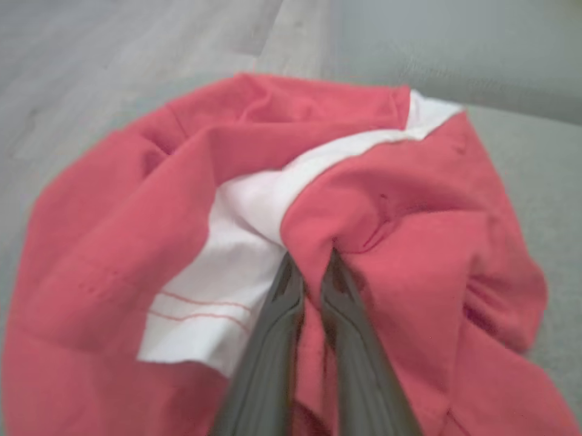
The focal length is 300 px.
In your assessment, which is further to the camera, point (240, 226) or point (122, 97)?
point (122, 97)

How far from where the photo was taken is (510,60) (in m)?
0.359

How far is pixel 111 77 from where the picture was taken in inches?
34.21

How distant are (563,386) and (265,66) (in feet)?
3.365

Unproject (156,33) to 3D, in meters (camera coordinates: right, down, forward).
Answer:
(-0.453, -0.623, 1.039)

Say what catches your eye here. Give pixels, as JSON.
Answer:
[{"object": "red garment", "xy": [123, 211]}]

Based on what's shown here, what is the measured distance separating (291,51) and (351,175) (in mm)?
1075

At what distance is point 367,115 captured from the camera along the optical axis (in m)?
0.155

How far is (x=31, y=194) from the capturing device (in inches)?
24.13

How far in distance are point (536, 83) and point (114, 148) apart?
47.7 centimetres

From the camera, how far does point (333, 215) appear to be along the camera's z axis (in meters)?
0.095

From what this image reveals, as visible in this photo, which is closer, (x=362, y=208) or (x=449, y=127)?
(x=362, y=208)

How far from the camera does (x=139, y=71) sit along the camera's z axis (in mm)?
893

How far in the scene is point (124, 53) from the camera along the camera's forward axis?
3.120ft

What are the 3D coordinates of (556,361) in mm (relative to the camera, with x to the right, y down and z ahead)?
(106, 57, 106)

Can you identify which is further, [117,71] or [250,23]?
[250,23]

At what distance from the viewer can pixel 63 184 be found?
0.125 metres

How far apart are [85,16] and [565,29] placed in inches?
54.90
